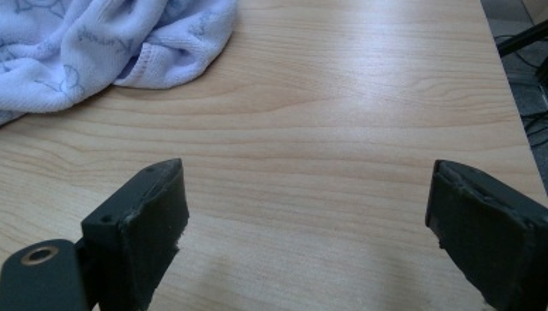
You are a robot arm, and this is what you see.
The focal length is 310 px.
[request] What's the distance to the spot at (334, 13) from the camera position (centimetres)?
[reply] About 23.8 centimeters.
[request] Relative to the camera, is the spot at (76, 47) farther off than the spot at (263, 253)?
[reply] Yes.
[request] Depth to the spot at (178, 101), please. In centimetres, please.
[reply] About 18.2 centimeters.
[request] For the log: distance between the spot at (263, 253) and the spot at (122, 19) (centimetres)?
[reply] About 15.7 centimeters.
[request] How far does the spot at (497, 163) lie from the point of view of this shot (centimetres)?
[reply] About 14.4 centimeters.
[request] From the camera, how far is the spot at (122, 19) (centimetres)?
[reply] About 18.1 centimeters.
